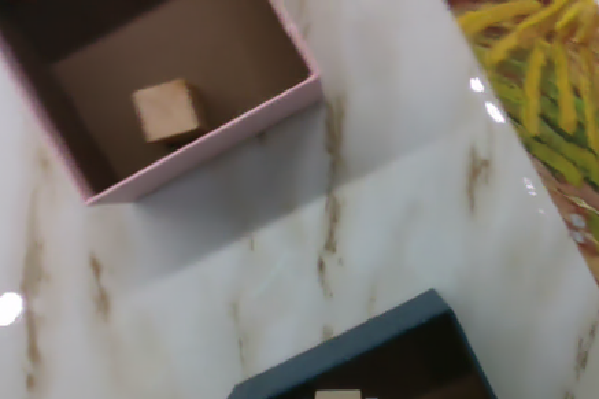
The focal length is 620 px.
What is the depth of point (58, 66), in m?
0.390
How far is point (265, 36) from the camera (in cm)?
38.9
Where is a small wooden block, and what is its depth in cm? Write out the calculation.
Pixel: (166, 102)
Opposite edges: (142, 121), (200, 104)
Size in the image = √((200 - 142)² + (121 - 104)²) = 60 px
True size ≈ 3.5 cm
Depth = focal length · true size / size in the image = 620 · 3.5 / 60 = 36.2 cm
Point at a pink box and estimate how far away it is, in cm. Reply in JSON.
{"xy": [89, 50], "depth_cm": 39.0}
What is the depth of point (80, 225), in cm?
40.0
